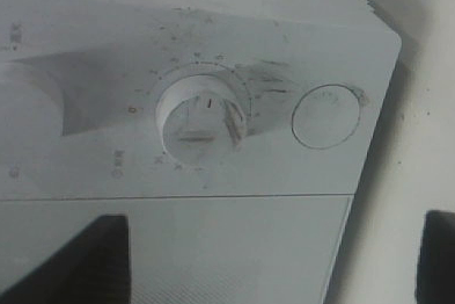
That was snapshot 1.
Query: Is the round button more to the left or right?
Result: right
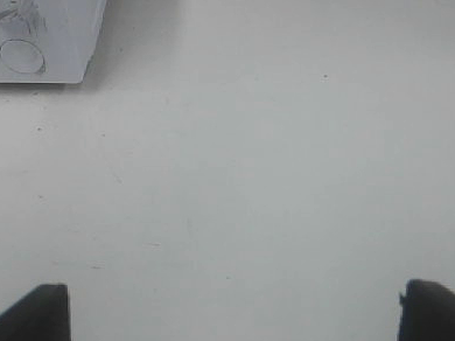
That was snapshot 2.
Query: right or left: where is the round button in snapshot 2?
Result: left
